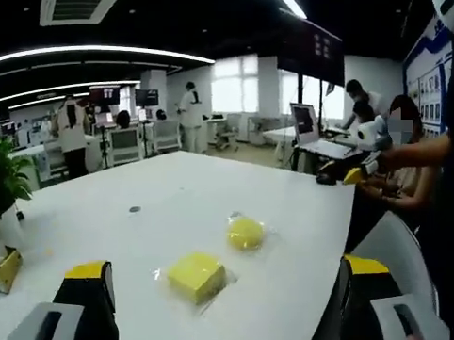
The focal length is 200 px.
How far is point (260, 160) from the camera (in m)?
3.953
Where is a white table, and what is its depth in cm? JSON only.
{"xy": [204, 198], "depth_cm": 69.3}
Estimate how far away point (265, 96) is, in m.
4.998
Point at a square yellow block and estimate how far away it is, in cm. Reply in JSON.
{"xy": [197, 276], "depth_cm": 30.3}
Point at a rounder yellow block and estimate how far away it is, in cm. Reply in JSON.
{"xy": [245, 233], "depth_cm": 43.1}
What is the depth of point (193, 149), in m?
4.025
